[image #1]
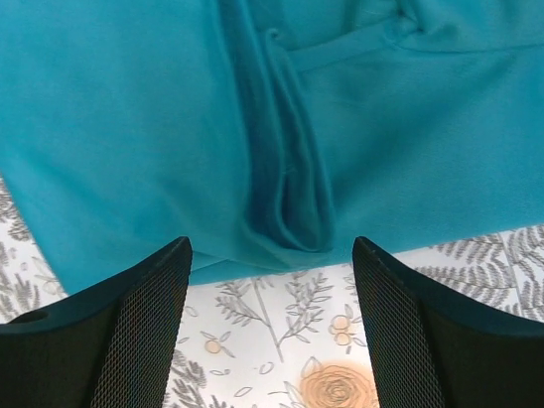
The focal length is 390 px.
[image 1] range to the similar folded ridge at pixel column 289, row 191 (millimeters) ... 179
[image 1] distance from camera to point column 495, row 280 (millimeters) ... 186
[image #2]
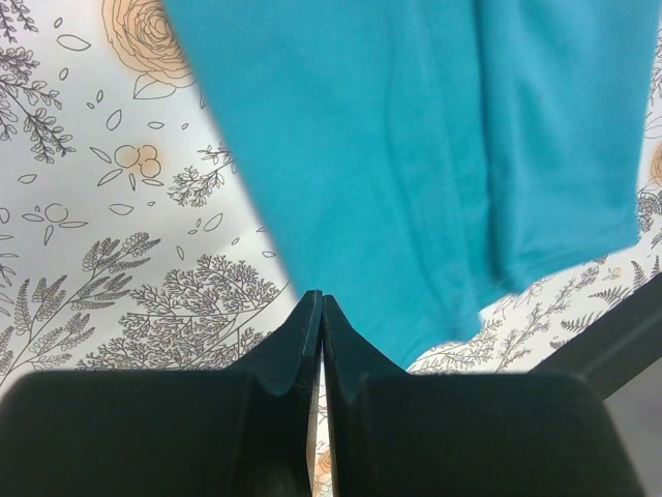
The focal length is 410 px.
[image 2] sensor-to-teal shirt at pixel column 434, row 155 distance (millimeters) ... 203
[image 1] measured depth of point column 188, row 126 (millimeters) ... 180
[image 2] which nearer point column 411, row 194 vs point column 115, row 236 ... point column 115, row 236
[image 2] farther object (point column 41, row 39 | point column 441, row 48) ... point column 441, row 48
